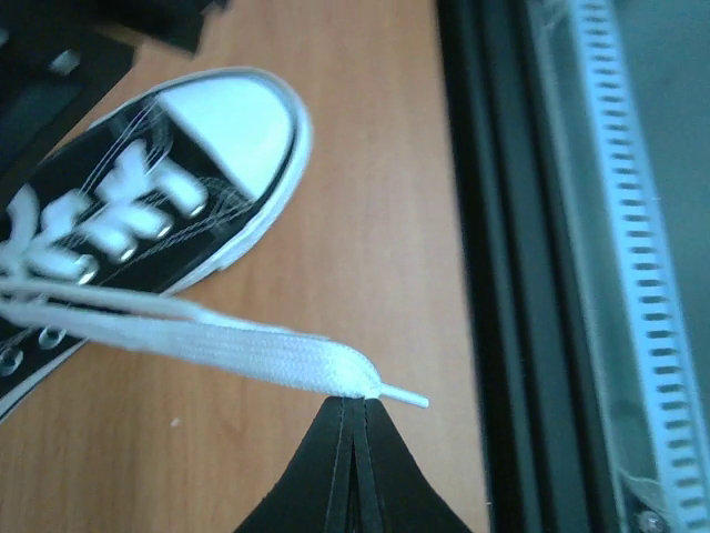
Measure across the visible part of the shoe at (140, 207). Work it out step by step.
Real size ≈ 13.5 cm
Endpoints: (35, 277), (302, 102)
Size in pixels = √((302 − 35)² + (277 − 102)²) = 319 px
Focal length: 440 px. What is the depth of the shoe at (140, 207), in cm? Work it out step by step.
Depth = focal length × real size ÷ size in pixels = 440 × 13.5 ÷ 319 = 18.6 cm
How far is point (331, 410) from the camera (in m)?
0.086
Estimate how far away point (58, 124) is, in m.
0.121
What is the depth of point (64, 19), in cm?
10.1
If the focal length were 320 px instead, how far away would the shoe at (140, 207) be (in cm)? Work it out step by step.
Depth = focal length × real size ÷ size in pixels = 320 × 13.5 ÷ 319 = 13.5 cm
